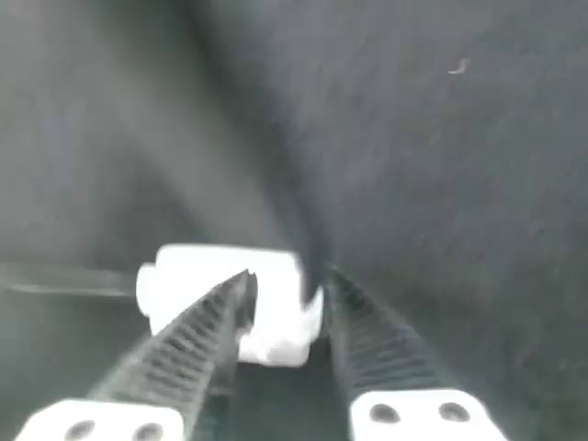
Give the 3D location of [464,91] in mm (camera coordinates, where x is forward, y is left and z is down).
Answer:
(127, -49, -40)

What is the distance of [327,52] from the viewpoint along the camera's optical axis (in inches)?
5.16

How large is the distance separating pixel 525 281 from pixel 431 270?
29mm

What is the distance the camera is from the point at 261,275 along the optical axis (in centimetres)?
14.5

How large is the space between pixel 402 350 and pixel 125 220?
0.376ft

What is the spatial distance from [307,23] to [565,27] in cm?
7.8

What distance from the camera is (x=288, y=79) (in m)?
0.135

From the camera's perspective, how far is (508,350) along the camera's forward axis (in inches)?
5.18

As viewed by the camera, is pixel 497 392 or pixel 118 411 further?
pixel 497 392

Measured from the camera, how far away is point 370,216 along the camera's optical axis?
133mm

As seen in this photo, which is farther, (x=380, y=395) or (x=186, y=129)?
(x=186, y=129)

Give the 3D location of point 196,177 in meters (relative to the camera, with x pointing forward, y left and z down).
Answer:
(0.154, 0.039, -0.016)

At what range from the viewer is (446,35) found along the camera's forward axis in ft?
0.415

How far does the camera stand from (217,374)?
0.318 feet

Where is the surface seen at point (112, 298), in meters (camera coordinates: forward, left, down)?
(0.156, 0.071, 0.029)

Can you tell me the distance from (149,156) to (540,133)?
132 millimetres

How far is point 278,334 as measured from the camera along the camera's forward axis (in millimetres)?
134

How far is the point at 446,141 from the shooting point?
0.129 m

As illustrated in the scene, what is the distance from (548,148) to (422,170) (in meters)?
0.038

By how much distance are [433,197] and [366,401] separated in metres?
0.072
